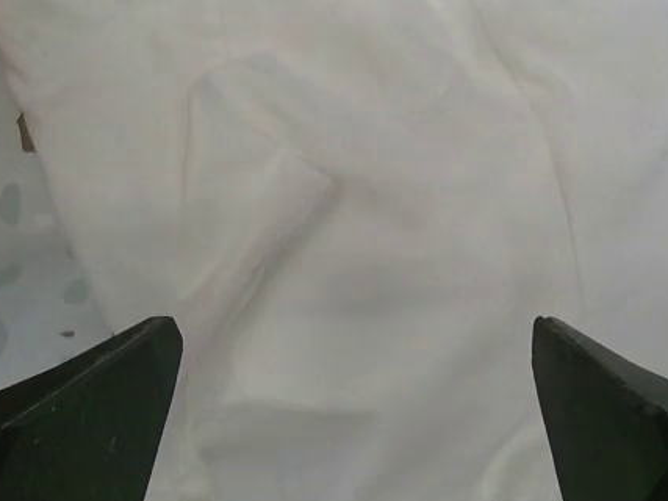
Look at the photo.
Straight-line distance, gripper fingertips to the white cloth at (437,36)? 15.6cm
